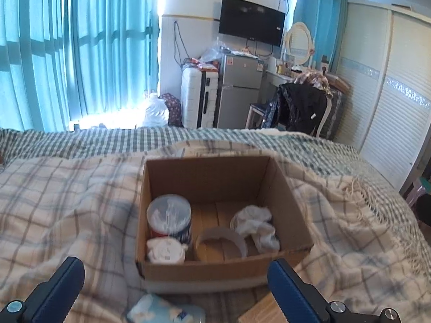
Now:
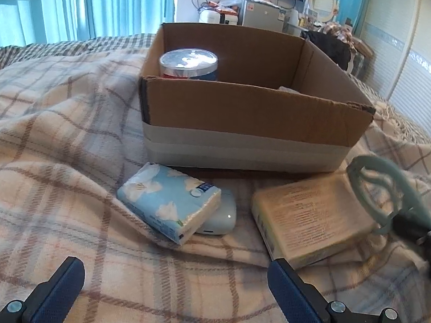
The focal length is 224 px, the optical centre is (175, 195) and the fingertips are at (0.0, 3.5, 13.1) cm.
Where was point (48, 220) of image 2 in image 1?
out of view
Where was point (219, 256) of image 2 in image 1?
out of view
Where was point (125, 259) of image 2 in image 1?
out of view
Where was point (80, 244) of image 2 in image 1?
out of view
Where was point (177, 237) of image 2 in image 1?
out of view
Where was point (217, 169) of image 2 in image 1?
[193, 293]
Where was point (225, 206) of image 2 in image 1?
[197, 319]
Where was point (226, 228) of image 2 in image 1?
out of view
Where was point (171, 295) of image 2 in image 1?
out of view
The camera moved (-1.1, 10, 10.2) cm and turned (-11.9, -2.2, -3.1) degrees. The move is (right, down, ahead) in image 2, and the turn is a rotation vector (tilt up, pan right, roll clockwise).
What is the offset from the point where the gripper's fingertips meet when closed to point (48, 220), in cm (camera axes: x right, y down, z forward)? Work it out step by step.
Match in image 1: out of view, so can't triangulate
Depth ~ 13.8 cm
Right of the camera ~ -8.8 cm
Down from the camera ~ 1.8 cm
Offset = (right, down, depth) - fingertips = (-8.8, 1.8, 13.8) - (0.0, 3.5, 13.1) = (-8.8, -1.7, 0.7) cm
Between the fingers? no
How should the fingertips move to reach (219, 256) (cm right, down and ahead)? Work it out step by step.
Match in image 1: out of view, so can't triangulate
Depth ~ 16.9 cm
Right of the camera ~ 3.5 cm
Down from the camera ~ 4.8 cm
Offset = (right, down, depth) - fingertips = (3.5, 4.8, 16.9) - (0.0, 3.5, 13.1) = (3.5, 1.3, 3.8) cm
Between the fingers? no
